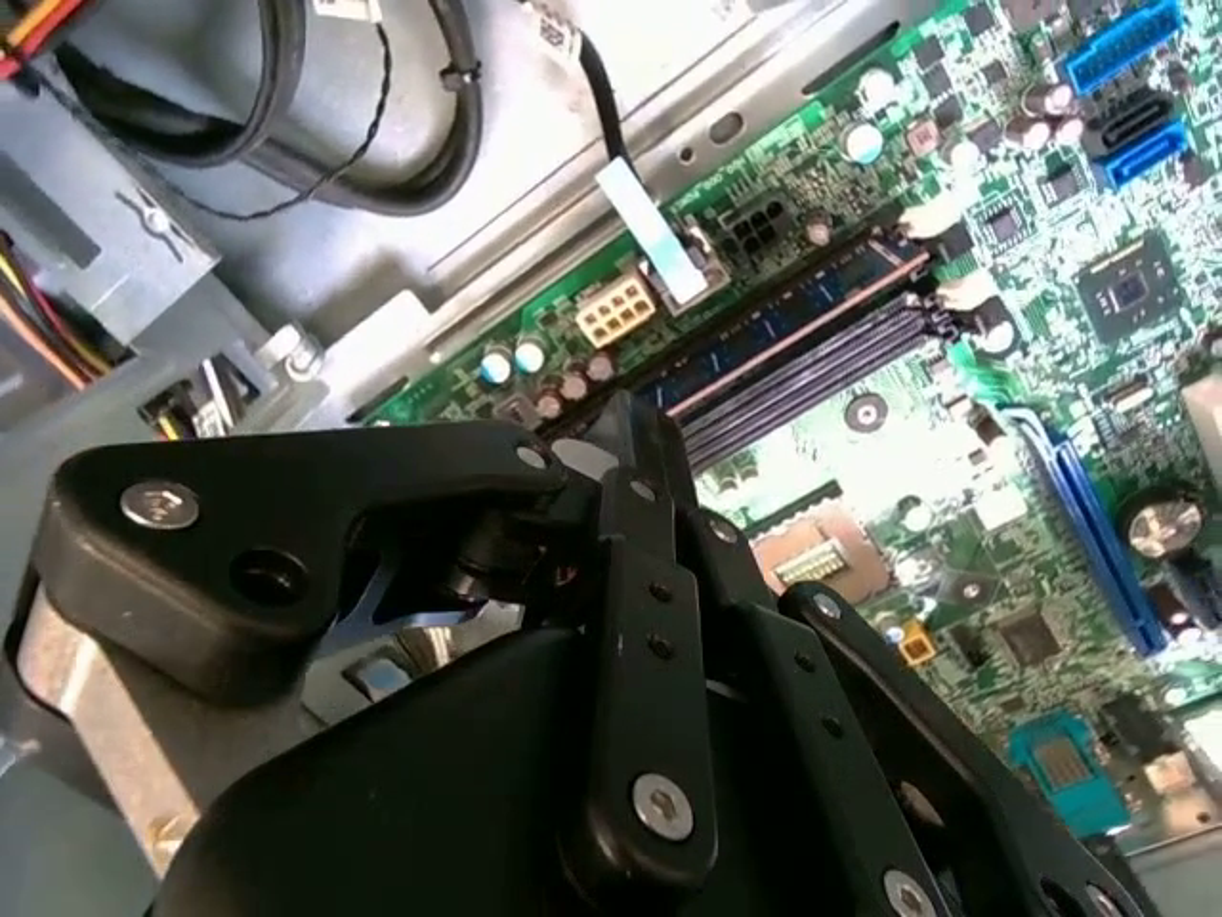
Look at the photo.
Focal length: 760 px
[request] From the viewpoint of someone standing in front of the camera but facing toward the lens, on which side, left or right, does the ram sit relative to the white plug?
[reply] Left.
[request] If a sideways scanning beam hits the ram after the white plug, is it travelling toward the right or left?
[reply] Right.
